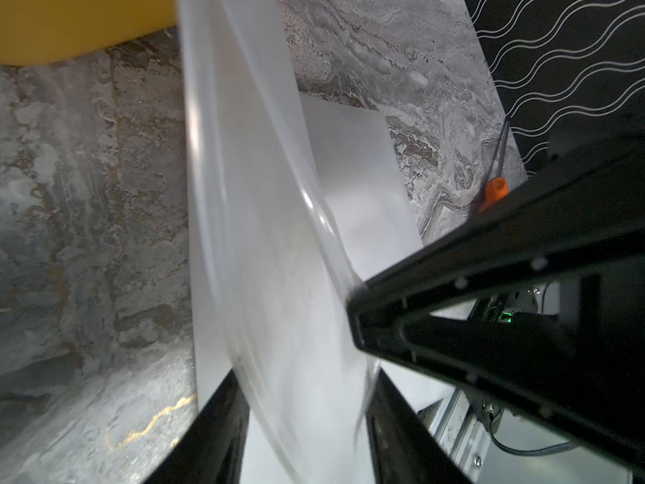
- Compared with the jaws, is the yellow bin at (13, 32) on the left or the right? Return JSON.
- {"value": "left"}
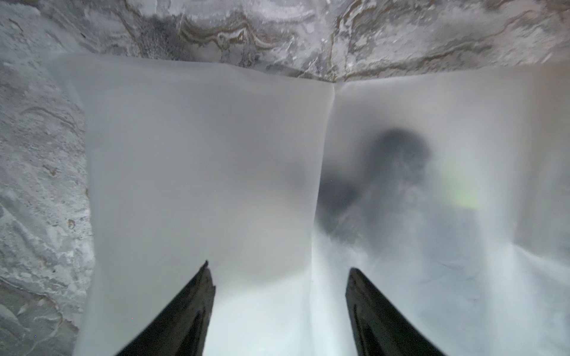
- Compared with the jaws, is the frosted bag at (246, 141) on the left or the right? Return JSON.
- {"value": "left"}
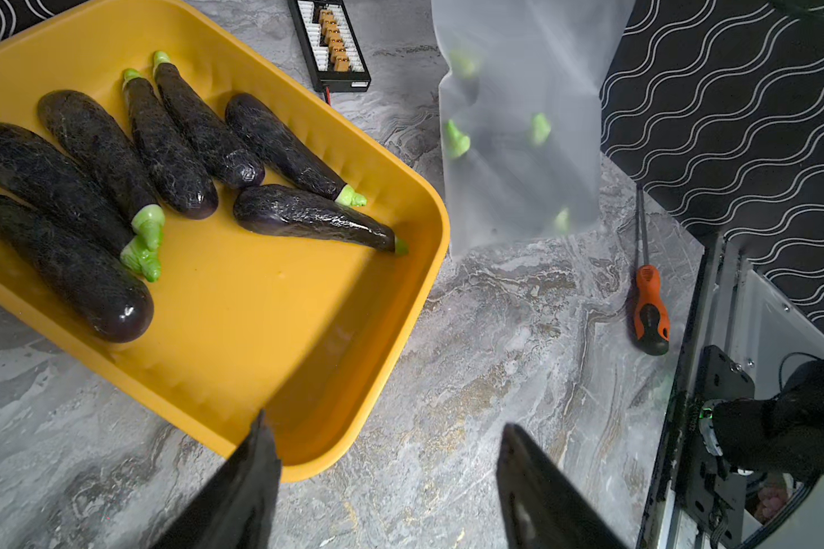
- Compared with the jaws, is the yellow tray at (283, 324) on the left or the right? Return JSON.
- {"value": "left"}
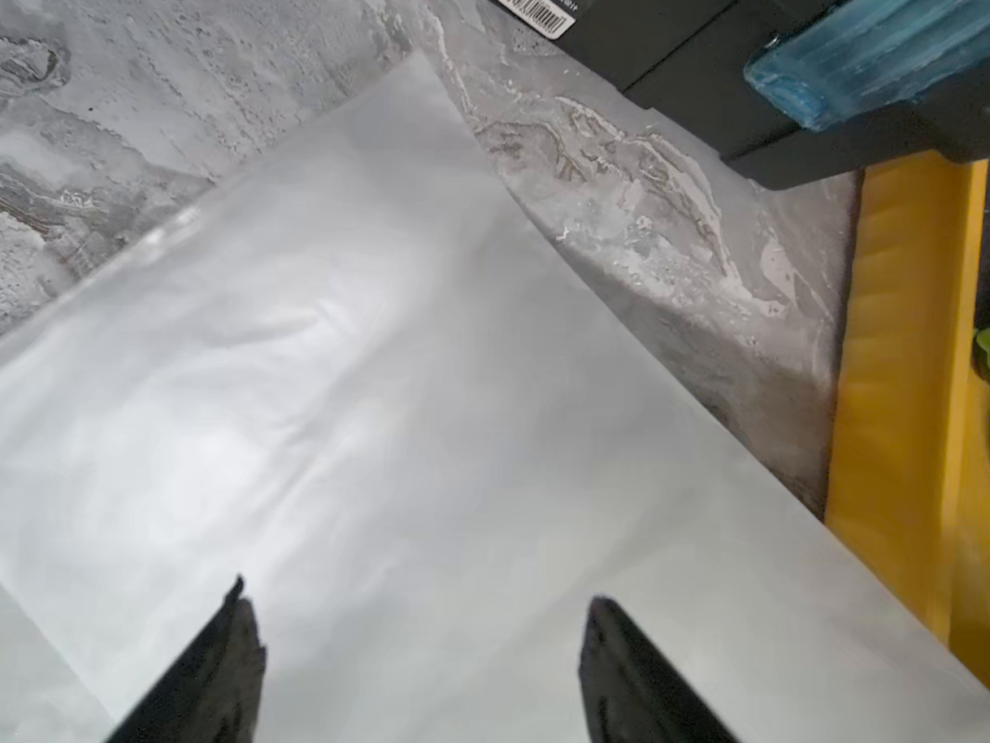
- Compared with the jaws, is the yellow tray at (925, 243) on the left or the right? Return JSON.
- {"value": "right"}
